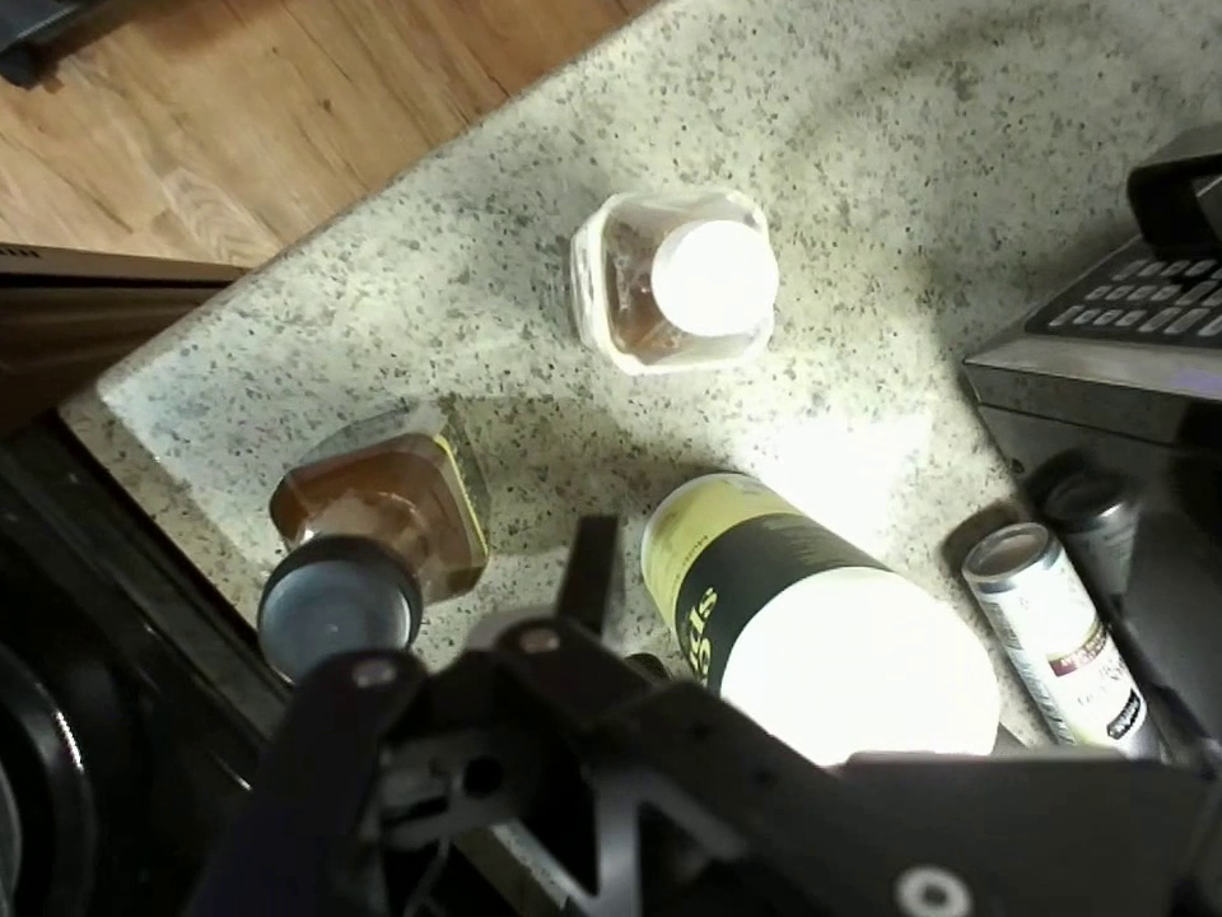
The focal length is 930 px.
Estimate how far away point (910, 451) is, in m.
0.505
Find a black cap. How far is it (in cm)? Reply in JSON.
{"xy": [343, 603], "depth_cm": 24.0}
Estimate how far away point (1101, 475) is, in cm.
42.2
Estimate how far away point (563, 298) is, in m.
0.449
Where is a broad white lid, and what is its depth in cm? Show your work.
Position in the image: (717, 275)
Opposite edges: (652, 278), (778, 278)
Size in the image = 778 − 652 = 126 px
Actual size ≈ 3.4 cm
Distance = focal length × actual size ÷ size in the image = 930 × 3.4 ÷ 126 = 25.1 cm
